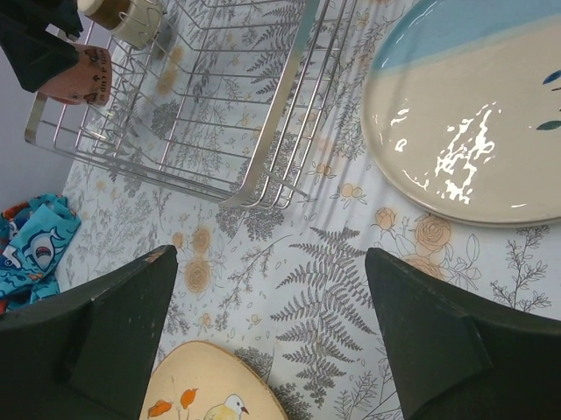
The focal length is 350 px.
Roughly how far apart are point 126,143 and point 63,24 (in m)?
0.215

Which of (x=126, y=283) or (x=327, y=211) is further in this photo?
(x=327, y=211)

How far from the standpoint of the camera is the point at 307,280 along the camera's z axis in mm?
323

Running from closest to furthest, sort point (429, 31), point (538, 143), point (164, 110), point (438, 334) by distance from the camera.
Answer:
point (438, 334) → point (538, 143) → point (429, 31) → point (164, 110)

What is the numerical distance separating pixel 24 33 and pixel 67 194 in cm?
34.7

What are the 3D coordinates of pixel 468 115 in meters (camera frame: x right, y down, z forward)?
(0.149, -0.075, 0.261)

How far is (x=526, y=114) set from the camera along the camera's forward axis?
0.240m

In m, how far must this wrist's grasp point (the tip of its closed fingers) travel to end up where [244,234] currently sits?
0.224

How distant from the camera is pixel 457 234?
0.865 feet

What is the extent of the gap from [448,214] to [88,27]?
634 millimetres

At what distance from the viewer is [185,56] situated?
0.485 metres

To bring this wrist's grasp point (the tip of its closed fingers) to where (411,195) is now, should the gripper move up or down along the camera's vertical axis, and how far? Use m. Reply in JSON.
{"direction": "up", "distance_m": 0.032}

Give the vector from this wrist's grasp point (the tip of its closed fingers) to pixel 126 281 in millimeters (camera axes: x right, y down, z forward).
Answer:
(-42, 2, -48)

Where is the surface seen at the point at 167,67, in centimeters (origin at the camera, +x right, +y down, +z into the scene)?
(-15.5, -21.4, 50.2)

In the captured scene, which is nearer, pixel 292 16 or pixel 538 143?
pixel 538 143

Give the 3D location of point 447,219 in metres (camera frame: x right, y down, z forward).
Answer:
(0.132, 0.005, 0.260)

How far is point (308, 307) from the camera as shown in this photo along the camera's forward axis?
31.6cm

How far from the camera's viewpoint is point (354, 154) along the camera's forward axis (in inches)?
12.61

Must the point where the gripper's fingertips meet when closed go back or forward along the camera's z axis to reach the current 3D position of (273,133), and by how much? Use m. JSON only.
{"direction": "forward", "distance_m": 0.093}

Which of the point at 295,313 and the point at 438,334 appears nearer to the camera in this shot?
the point at 438,334

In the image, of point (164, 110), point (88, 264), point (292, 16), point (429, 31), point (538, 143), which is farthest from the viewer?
point (88, 264)

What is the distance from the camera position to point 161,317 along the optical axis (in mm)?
132

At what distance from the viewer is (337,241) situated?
0.314m

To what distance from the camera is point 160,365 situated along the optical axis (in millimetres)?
367

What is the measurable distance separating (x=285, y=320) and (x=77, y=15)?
0.363m

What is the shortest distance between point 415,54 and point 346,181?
12.3cm

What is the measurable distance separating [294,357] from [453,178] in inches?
8.12
